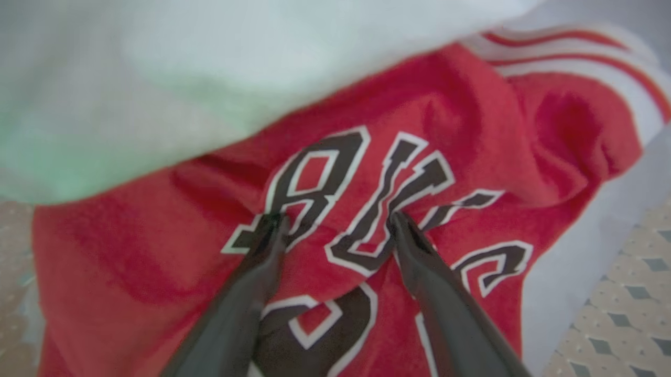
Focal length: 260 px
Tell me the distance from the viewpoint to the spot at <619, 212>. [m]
0.185
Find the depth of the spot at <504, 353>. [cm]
5.4
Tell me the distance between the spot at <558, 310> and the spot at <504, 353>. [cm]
19.5
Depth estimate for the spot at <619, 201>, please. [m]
0.183
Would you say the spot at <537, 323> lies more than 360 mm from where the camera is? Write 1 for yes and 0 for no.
0
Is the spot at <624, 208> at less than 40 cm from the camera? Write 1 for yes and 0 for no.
1
